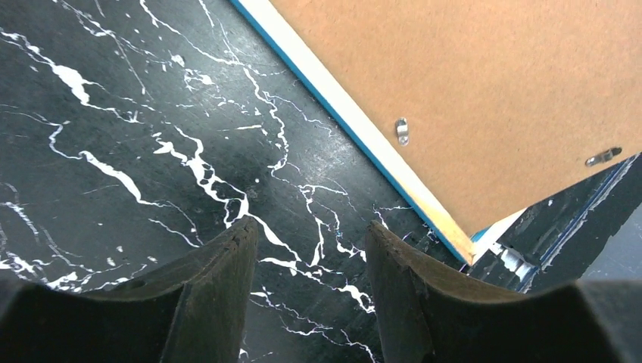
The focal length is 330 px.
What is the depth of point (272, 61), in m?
0.241
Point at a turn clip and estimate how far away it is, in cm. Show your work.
Position in the image: (402, 130)
Opposite edges: (400, 118), (403, 145)
Span in pixels = √((403 − 400)² + (145 − 118)²) = 27 px
Physical span ≈ 2.2 cm
Distance from the camera = focal length × physical span / span in pixels = 330 × 2.2 / 27 = 26.9 cm
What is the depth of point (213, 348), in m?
0.087
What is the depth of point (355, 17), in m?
0.222
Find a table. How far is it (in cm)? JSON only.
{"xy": [114, 152], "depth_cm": 22.7}
